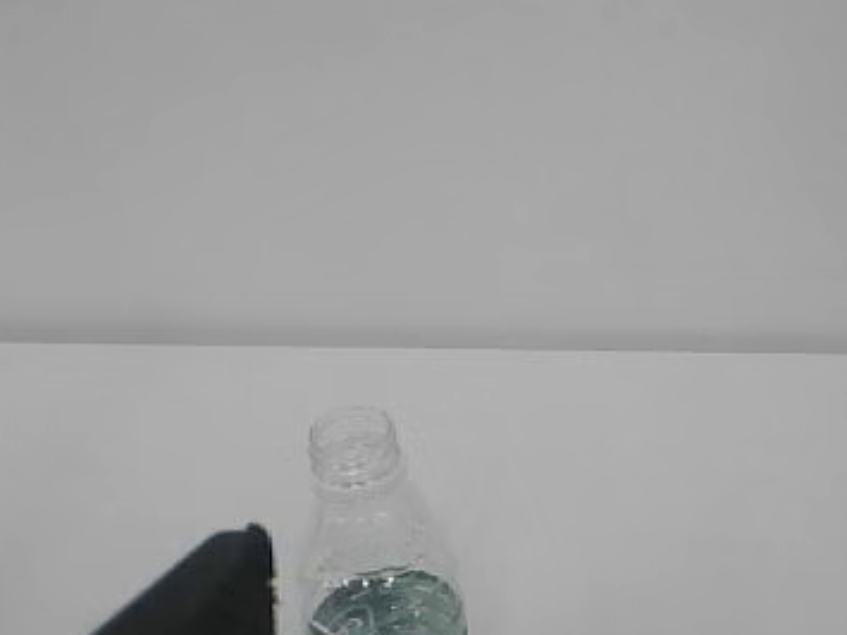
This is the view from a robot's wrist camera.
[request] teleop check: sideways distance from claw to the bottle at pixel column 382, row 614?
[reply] Something like 62 millimetres left.
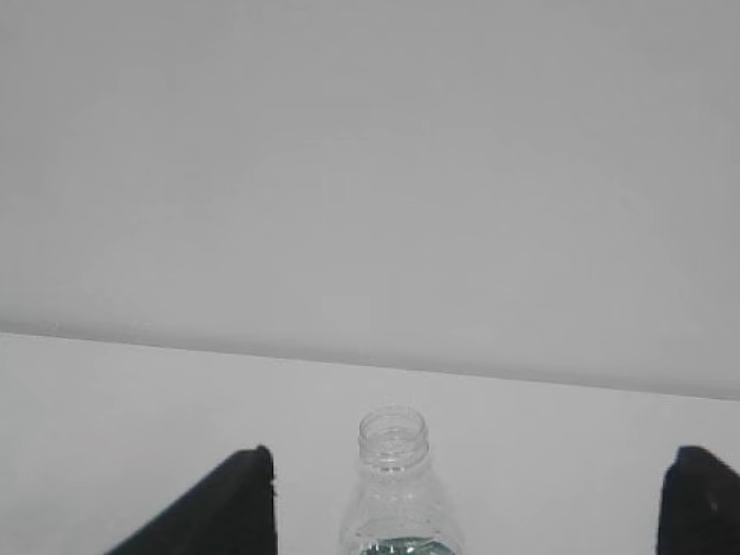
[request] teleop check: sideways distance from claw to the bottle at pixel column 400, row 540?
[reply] Something like 25 millimetres left.
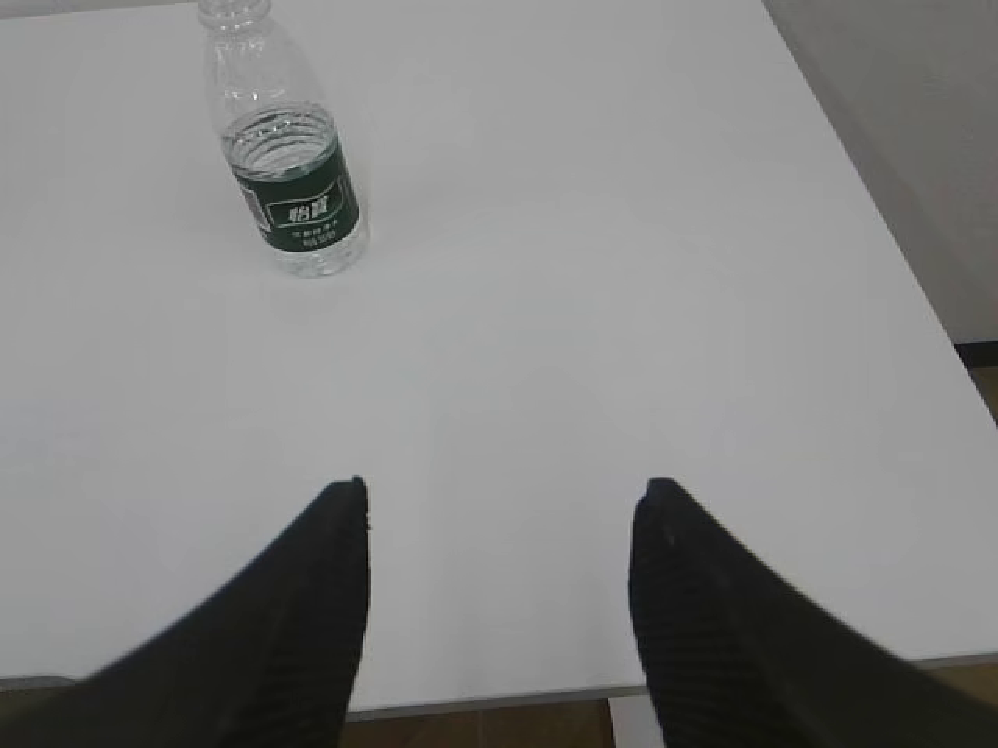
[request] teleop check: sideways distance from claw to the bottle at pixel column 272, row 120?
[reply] Something like 109 millimetres left.
